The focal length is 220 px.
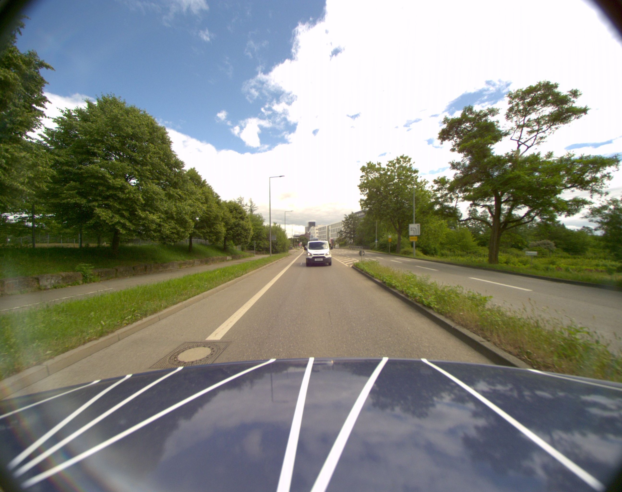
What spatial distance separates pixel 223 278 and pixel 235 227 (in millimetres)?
22442

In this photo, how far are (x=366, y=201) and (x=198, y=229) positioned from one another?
2328 cm

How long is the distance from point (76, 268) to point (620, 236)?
78.5ft

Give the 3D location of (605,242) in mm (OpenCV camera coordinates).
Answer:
(11459, -238, 8549)

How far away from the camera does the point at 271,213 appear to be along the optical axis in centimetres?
2765

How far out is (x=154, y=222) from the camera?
12927mm

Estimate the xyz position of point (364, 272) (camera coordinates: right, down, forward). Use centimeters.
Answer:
(269, 124, 1130)

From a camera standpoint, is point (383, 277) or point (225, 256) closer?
point (383, 277)

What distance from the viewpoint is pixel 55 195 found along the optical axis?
11941 millimetres

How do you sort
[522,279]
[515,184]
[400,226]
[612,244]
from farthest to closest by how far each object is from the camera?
[400,226]
[515,184]
[522,279]
[612,244]

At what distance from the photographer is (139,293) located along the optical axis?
23.0 ft

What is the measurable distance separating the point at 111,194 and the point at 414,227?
28.4m

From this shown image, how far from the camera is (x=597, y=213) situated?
27.0ft

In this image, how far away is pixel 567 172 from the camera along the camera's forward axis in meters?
13.8

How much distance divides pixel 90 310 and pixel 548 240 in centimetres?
9434

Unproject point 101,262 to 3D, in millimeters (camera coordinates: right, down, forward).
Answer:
(-13352, 900, 13847)

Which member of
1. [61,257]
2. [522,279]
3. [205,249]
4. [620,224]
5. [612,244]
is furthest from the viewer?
[205,249]

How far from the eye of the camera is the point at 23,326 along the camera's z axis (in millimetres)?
4129

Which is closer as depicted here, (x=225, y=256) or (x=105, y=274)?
(x=105, y=274)

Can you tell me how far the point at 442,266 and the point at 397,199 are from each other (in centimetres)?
1658

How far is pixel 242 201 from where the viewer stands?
59.5 m

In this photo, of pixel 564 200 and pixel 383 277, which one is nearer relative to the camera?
pixel 383 277

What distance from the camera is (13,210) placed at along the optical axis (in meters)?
7.17
